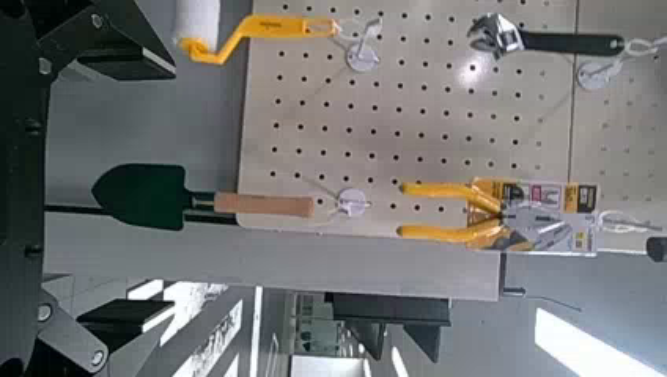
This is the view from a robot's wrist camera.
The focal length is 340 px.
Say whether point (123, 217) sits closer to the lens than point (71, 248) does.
Yes
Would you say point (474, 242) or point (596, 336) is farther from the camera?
point (596, 336)
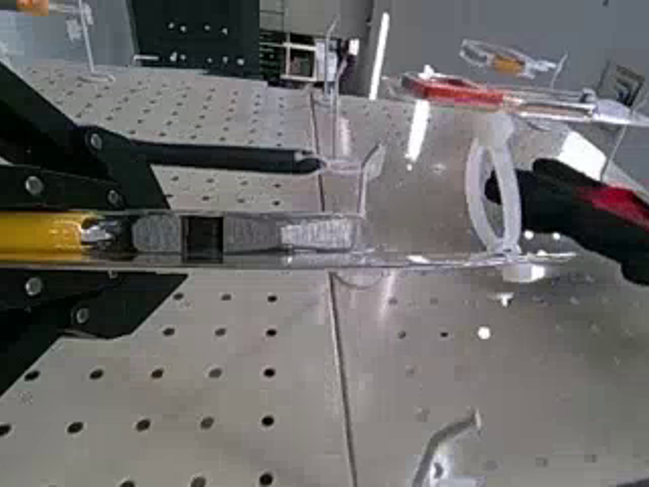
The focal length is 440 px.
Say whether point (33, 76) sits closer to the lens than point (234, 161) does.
No
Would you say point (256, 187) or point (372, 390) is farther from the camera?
point (256, 187)
